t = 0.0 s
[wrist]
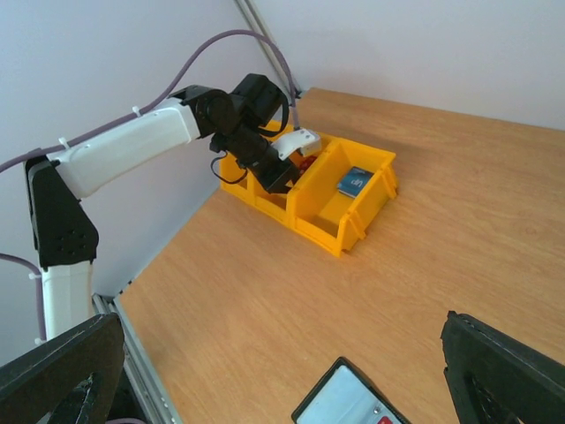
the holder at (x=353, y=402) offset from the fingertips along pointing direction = 21.3cm
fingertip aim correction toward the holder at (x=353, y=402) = 9.0cm to the right; 33.4cm down
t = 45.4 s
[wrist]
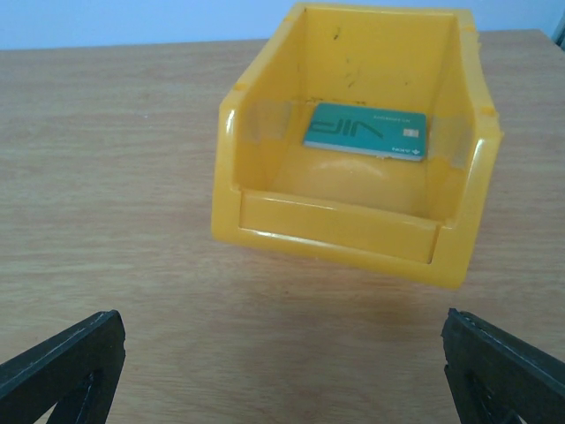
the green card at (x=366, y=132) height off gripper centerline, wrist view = 1.0cm up
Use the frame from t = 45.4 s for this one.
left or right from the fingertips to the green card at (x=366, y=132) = Right
